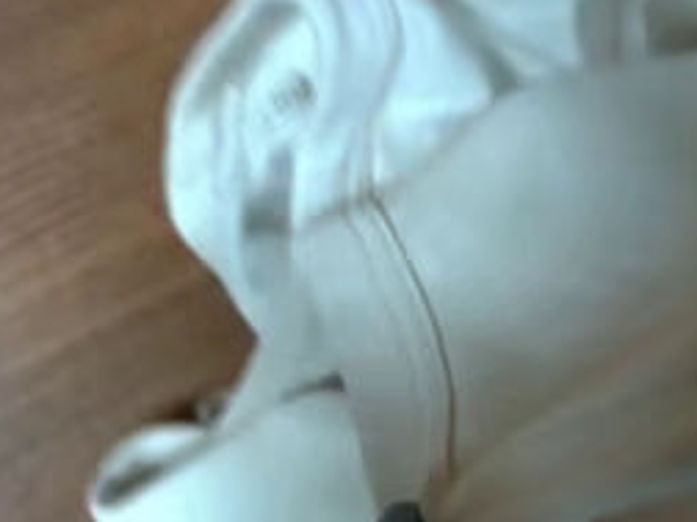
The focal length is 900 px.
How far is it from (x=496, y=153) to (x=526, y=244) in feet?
0.06

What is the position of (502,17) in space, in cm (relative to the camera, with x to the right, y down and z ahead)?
(3.0, -4.7, 17.1)

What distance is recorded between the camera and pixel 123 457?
17.7 cm

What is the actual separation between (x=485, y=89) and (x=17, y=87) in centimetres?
8.4

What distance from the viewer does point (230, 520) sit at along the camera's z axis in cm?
16.7

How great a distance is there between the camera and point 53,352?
0.566 feet

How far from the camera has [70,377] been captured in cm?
17.4

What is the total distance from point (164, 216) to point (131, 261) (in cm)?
1.0

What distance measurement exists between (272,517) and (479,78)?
8.9 centimetres

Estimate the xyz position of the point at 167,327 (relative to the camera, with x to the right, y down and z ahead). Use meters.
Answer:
(-0.034, 0.012, 0.176)

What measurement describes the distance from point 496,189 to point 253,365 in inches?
2.24

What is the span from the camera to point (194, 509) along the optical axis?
17.1cm

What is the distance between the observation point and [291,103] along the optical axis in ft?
0.53

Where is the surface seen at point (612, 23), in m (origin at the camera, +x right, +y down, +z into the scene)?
(0.052, -0.047, 0.170)

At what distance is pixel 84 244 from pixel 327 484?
6.2cm

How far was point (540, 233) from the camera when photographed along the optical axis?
163 mm

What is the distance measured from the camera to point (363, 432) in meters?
0.16

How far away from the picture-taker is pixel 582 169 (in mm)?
164
